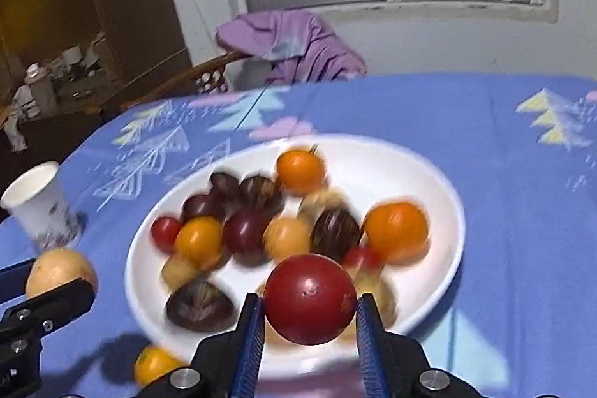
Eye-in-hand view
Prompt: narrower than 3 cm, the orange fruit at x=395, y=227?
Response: nope

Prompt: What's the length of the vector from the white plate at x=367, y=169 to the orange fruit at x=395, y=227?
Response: 11.5 cm

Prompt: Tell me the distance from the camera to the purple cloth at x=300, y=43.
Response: 103.4 cm

